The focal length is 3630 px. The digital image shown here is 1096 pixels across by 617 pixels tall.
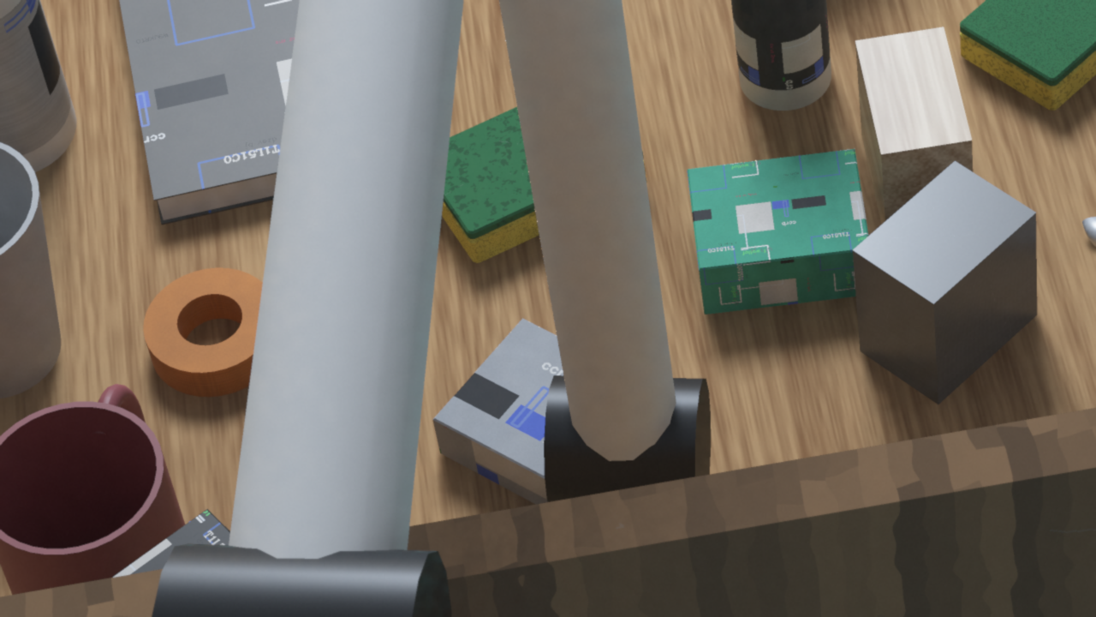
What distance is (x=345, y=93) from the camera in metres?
0.951

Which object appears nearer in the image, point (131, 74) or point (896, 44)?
point (896, 44)

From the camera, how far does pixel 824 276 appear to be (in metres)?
1.723

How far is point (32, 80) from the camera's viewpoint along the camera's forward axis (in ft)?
5.929

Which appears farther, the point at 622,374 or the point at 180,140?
the point at 180,140

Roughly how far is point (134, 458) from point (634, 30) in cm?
39.4

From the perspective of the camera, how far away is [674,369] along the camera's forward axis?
1721 millimetres

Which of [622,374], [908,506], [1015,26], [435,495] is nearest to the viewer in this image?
[908,506]

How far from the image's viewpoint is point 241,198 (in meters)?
1.815

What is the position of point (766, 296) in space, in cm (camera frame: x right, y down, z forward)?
(10.4, -0.6, 173.2)

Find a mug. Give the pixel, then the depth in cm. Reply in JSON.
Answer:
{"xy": [81, 493], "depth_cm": 164.7}

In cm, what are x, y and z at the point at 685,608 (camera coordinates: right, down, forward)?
(3.8, 8.4, 101.5)

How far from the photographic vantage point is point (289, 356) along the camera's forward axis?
915 mm

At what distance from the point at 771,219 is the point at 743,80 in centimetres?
11.7

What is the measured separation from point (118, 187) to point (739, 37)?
12.70 inches

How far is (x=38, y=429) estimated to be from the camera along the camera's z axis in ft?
5.267

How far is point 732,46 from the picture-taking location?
72.80 inches

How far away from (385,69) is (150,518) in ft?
2.107
